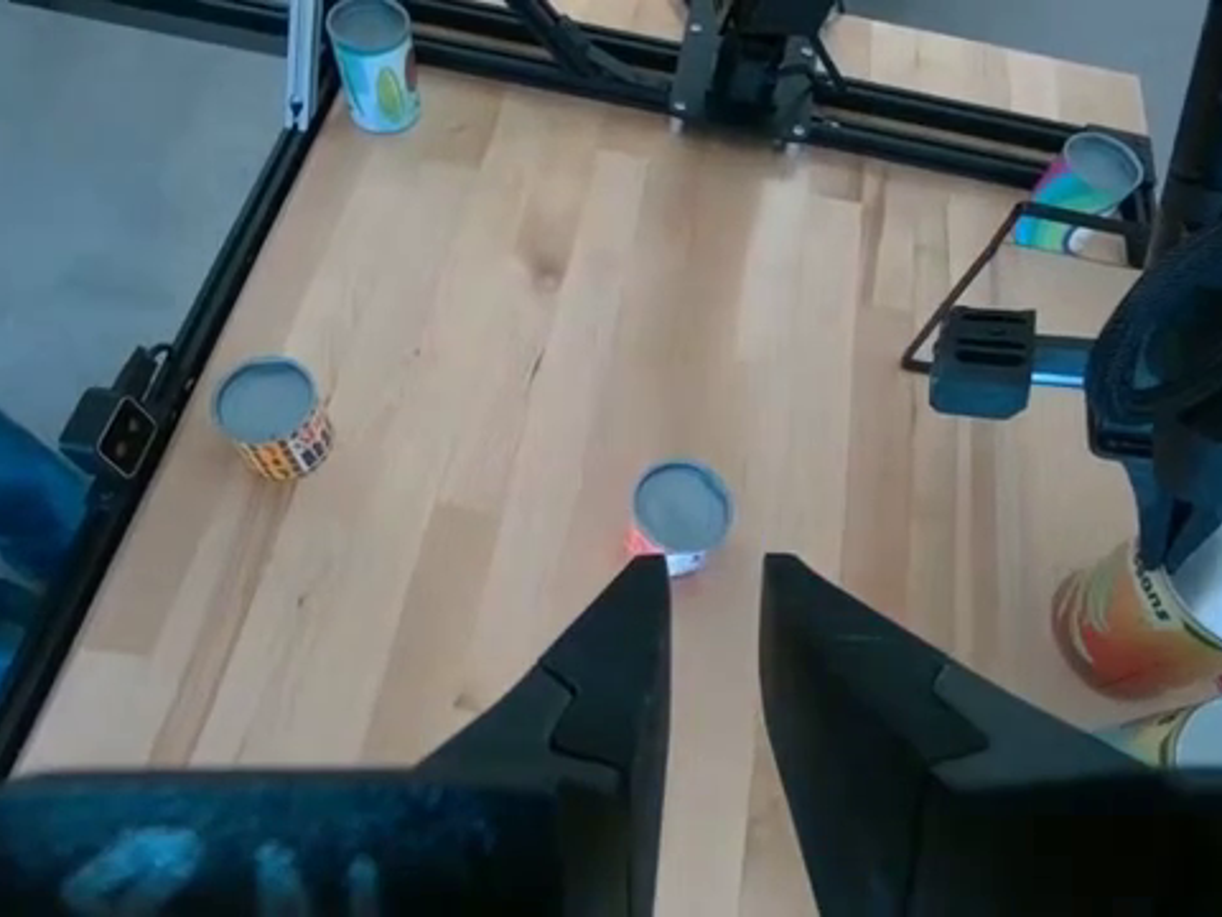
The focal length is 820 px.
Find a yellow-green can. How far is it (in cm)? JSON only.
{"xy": [372, 62], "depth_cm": 64.5}
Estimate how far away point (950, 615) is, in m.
0.564
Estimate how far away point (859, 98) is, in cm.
76.0
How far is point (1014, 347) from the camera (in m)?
0.293
